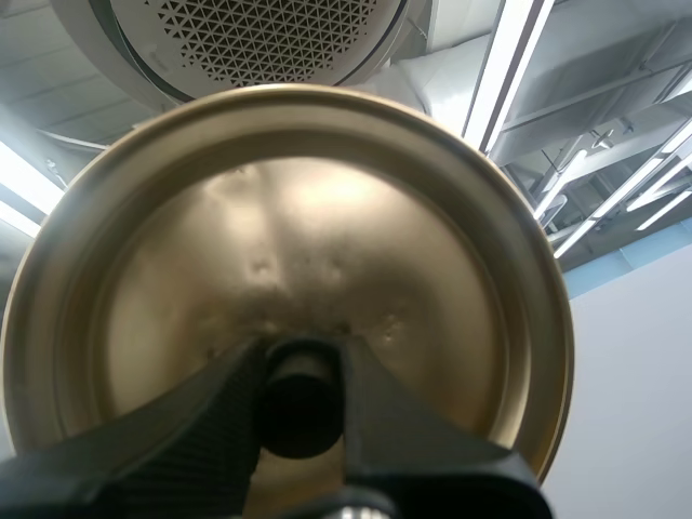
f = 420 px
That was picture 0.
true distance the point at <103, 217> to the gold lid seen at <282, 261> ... 0.2 feet.
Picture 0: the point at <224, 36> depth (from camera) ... 3.1 feet.
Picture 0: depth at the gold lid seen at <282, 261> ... 0.4 feet.
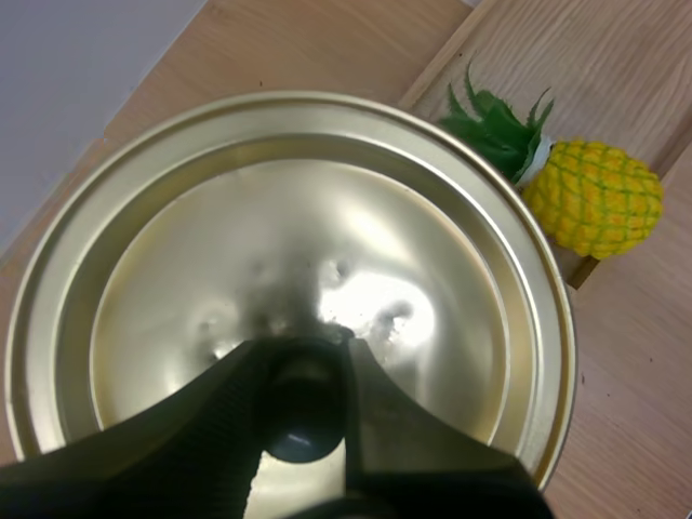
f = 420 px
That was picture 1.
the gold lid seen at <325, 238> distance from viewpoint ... 0.5 feet.
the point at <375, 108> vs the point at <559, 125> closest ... The point at <375, 108>.
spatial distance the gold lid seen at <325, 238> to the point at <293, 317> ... 0.1 feet.
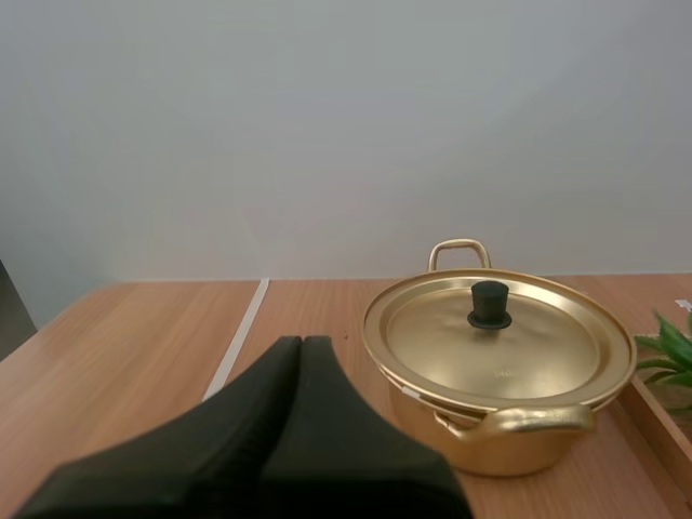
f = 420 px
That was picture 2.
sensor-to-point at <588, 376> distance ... 0.8 feet.
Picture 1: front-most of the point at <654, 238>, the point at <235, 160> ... The point at <235, 160>.
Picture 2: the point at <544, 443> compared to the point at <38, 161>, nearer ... The point at <544, 443>.
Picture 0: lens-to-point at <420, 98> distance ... 6.5 feet.
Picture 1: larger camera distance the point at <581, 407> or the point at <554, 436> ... The point at <581, 407>.
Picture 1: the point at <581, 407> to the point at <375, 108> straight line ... 0.8 feet.
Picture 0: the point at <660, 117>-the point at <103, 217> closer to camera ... The point at <103, 217>.
